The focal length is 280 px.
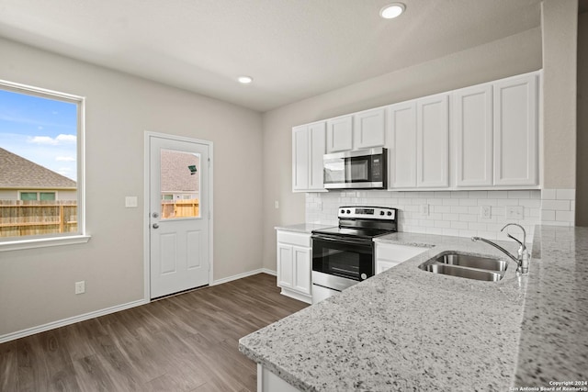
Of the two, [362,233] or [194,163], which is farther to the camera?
[194,163]

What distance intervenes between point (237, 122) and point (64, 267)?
2.89 meters

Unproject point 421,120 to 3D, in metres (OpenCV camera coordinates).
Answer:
(1.25, -0.74, 2.76)

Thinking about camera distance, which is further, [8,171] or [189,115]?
[189,115]

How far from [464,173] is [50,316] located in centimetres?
418

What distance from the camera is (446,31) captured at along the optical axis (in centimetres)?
247

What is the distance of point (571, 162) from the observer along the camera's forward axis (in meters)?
1.92

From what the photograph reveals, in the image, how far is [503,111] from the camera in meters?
2.32

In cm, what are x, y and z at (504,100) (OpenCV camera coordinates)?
(173, -78, 231)

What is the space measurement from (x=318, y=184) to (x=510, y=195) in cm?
198

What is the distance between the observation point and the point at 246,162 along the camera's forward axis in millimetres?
4648

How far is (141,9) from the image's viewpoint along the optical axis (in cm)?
215

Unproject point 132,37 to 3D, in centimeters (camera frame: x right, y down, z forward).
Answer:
(-145, -143, 254)

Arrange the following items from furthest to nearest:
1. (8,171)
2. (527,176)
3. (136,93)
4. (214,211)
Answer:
(214,211)
(136,93)
(8,171)
(527,176)

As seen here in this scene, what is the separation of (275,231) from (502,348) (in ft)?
13.3

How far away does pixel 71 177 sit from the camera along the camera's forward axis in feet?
9.84

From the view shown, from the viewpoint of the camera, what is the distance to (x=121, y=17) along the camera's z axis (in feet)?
7.39

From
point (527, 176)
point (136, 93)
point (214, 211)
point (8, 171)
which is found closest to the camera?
point (527, 176)

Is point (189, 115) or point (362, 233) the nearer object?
point (362, 233)

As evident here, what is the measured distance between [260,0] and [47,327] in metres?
3.55

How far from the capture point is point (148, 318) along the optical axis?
3039mm

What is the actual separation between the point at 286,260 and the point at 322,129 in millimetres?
1722

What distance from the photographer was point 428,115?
2723 mm
